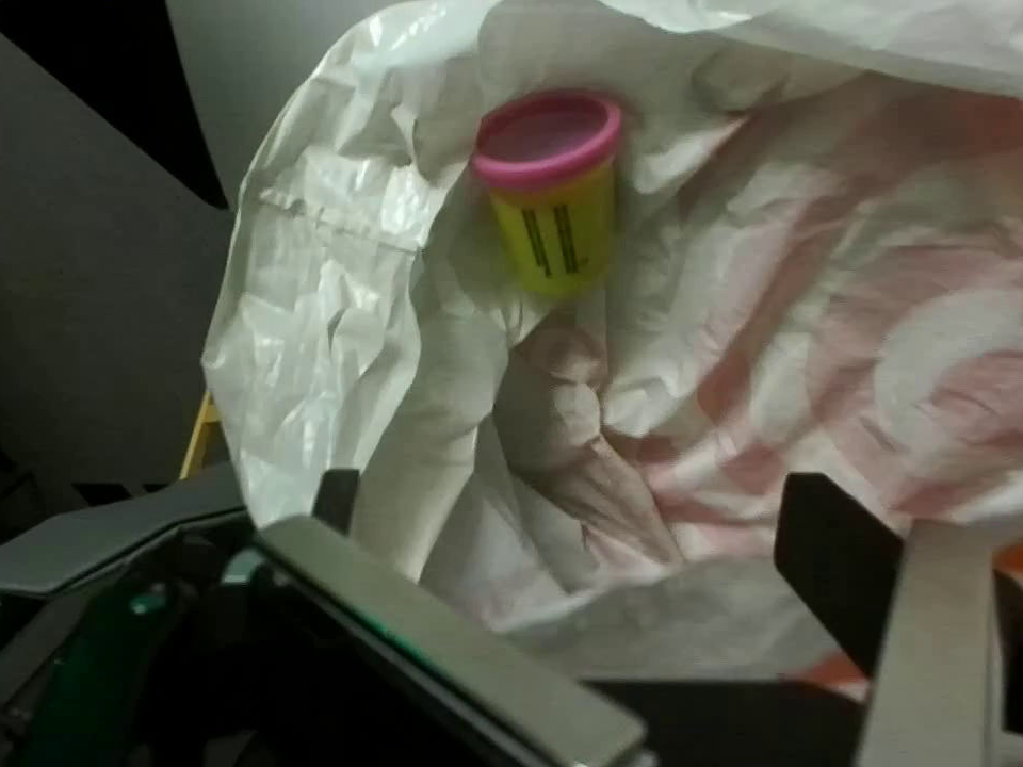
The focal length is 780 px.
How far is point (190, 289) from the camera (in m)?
2.468
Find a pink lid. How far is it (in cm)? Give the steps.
Pixel: (551, 131)
Edge pixels: (476, 140), (617, 140)
Size in the image = 617 - 476 = 141 px
True size ≈ 4.4 cm
Depth = focal length * true size / size in the image = 780 * 4.4 / 141 = 24.3 cm
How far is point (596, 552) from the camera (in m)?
0.371
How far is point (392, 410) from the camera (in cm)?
25.7
